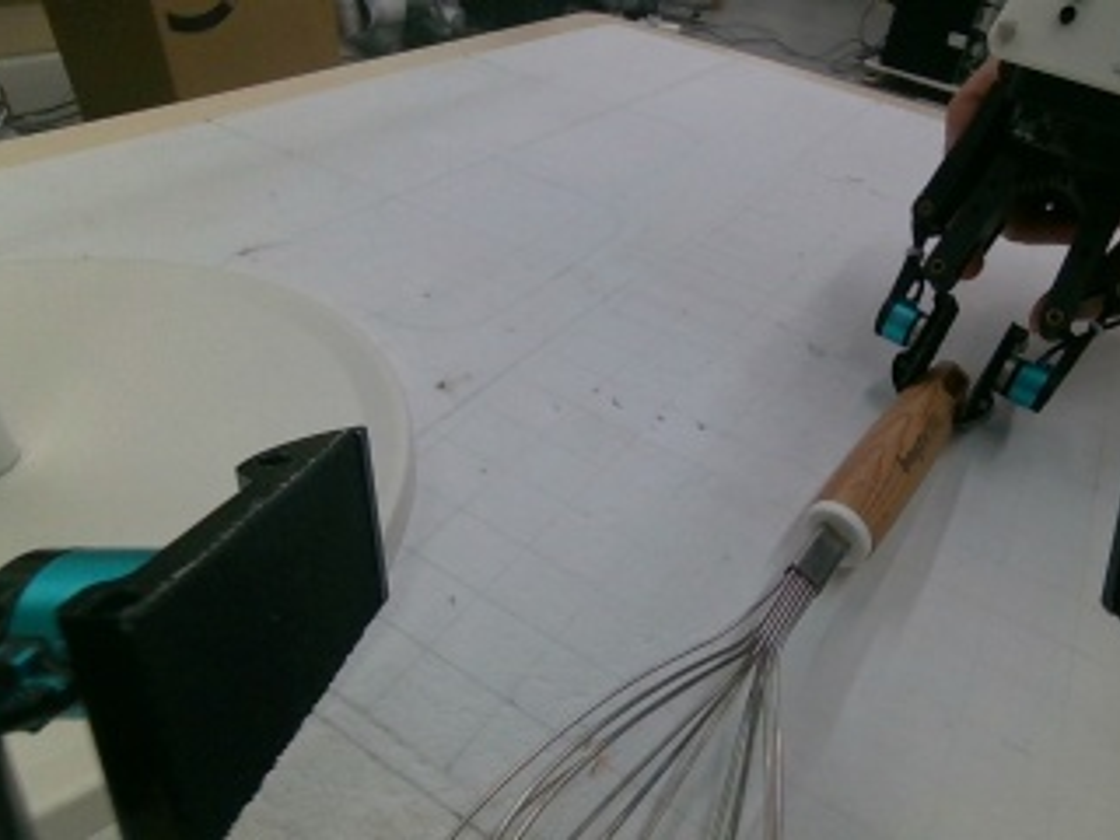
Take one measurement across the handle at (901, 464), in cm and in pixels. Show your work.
True span ≈ 2.2 cm
Edge pixels: (864, 439), (922, 478)
Span in the image = √((922 - 864)² + (478 - 439)²) = 70 px
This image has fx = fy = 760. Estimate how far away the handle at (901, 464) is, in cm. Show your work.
Depth = focal length × true span / span in the image = 760 × 2.2 / 70 = 23.9 cm
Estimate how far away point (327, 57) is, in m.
1.86
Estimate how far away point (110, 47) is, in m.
1.48
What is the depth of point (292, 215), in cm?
33.3
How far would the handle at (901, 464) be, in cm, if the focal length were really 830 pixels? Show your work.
Depth = focal length × true span / span in the image = 830 × 2.2 / 70 = 26.1 cm
